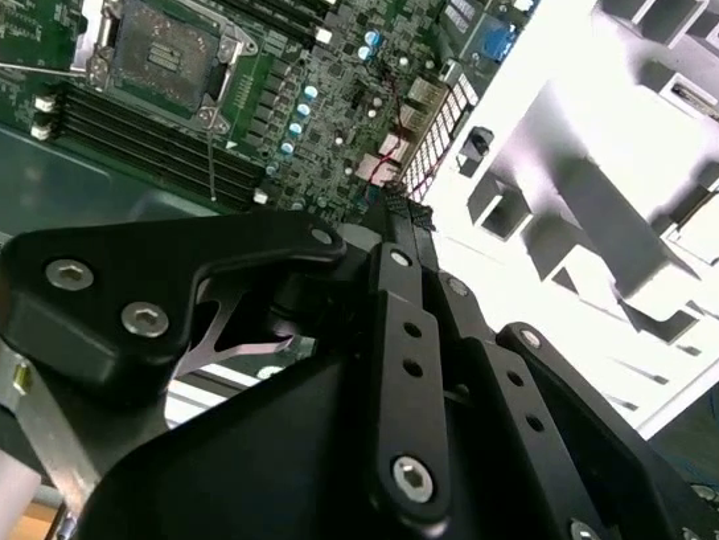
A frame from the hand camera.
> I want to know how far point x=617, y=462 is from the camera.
In camera coordinates, point x=617, y=462 has a depth of 92 mm.
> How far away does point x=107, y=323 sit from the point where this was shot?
The camera sees point x=107, y=323 at a depth of 70 mm.
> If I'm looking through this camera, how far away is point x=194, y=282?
Point x=194, y=282 appears at a camera distance of 84 mm.
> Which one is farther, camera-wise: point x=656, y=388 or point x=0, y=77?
Depth comparison of point x=656, y=388 and point x=0, y=77: the farther is point x=656, y=388.
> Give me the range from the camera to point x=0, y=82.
From the lens, point x=0, y=82 is about 336 mm away.
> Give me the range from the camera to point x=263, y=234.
The range from the camera to point x=263, y=234 is 104 mm.
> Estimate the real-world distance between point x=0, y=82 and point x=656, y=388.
The 3D distance between point x=0, y=82 and point x=656, y=388 comes to 585 mm.
